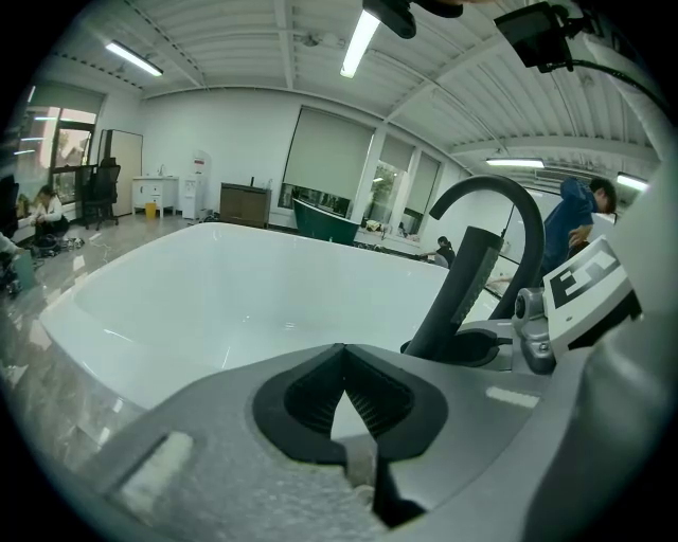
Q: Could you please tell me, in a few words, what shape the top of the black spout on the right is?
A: Curved like a hook
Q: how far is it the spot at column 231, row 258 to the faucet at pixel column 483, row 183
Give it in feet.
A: 2.6 feet
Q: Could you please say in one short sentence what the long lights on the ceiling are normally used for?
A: They are normally used to light up a room.
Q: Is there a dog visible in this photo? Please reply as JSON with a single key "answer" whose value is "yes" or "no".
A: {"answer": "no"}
